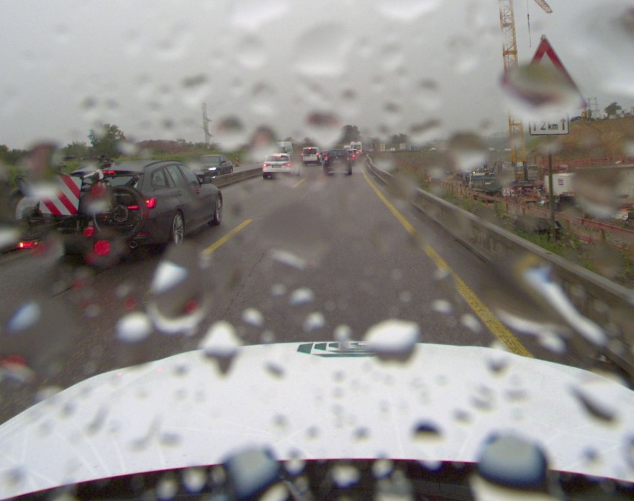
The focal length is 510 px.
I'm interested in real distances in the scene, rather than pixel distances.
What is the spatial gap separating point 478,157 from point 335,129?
23676mm

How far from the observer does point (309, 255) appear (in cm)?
774

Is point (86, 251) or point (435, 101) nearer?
point (86, 251)

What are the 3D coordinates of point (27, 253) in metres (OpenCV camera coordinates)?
(-3.31, 0.00, 6.07)

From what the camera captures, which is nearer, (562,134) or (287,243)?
(562,134)

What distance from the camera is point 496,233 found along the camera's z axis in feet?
24.2

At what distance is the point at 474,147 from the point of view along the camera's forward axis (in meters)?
7.34

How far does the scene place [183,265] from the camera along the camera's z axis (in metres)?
7.19

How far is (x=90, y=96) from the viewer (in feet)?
19.8

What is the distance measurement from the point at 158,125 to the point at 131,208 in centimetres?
112

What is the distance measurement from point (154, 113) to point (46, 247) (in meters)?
1.97

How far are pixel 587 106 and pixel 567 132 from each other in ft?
1.55

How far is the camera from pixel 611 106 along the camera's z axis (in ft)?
22.0

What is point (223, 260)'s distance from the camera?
7.42 meters

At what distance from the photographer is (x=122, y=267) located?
661 centimetres

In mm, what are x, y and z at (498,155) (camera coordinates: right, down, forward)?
(2657, -1366, 7267)

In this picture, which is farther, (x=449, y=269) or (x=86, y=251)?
(x=449, y=269)

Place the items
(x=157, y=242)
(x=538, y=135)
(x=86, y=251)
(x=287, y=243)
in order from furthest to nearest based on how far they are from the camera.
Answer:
(x=287, y=243)
(x=538, y=135)
(x=157, y=242)
(x=86, y=251)

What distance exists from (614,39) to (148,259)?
22.3ft

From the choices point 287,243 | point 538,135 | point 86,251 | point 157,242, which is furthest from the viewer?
point 287,243

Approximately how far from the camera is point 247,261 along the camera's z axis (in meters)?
7.26

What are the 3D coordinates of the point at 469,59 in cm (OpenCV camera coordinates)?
(222, -273, 701)

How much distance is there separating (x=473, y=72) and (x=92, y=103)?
516 centimetres
